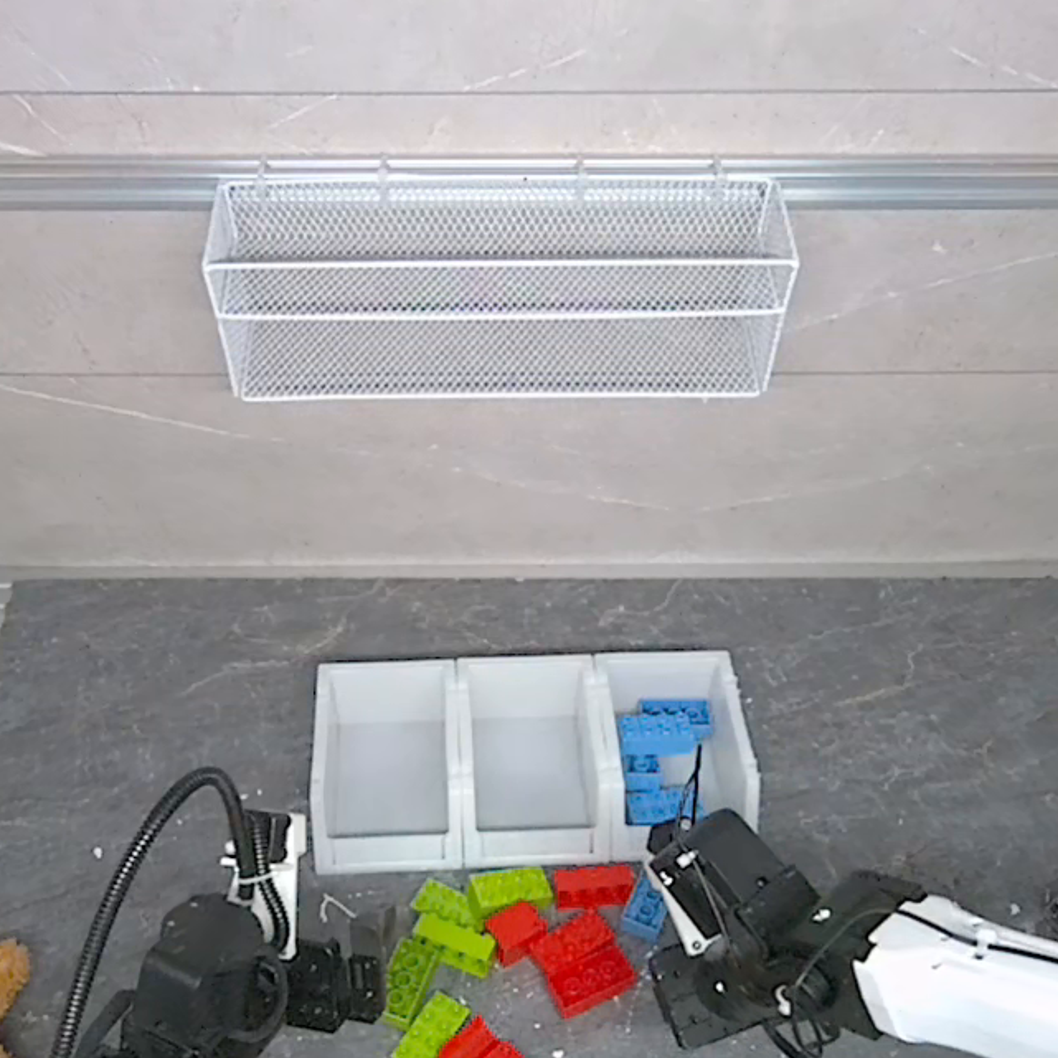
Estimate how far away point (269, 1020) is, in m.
0.731
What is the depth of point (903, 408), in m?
1.121
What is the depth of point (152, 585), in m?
1.229
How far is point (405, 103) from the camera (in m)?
0.902
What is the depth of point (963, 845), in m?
1.034
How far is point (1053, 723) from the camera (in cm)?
111.8
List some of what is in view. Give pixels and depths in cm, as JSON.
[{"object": "green lego brick flat", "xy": [433, 900], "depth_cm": 98.9}, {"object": "green lego brick", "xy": [489, 892], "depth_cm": 96.5}, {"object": "green lego brick small", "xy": [416, 1050], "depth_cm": 90.3}, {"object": "red lego brick square", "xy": [515, 930], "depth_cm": 95.2}, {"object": "white wire mesh basket", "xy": [494, 322], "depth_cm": 100.7}, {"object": "green lego brick long", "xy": [467, 946], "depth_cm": 94.3}]
